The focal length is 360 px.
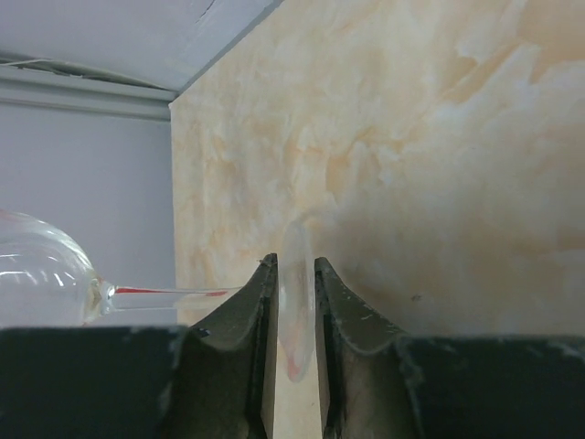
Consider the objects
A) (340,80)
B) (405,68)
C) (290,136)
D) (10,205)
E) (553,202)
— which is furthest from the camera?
(10,205)

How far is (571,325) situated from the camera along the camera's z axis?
83 mm

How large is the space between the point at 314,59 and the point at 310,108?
0.070ft

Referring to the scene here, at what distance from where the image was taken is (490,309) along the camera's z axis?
9.9cm

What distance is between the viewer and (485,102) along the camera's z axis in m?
0.10

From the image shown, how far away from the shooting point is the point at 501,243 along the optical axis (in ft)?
0.31

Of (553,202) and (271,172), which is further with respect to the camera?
(271,172)

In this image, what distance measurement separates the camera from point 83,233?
384 millimetres

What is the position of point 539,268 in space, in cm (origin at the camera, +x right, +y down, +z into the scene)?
(6.0, 1.2, 8.8)

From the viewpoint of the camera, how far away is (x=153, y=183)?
42.0 centimetres

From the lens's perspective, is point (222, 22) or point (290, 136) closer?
point (290, 136)

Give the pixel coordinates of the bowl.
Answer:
(42, 270)

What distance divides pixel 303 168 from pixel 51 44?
29.3 centimetres

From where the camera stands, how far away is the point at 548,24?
0.276 ft

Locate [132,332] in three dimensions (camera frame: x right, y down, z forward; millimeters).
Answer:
(-16, 11, 35)

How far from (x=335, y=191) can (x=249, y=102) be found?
99 millimetres

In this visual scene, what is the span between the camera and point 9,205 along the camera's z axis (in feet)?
1.15

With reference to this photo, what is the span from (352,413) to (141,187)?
1.340ft
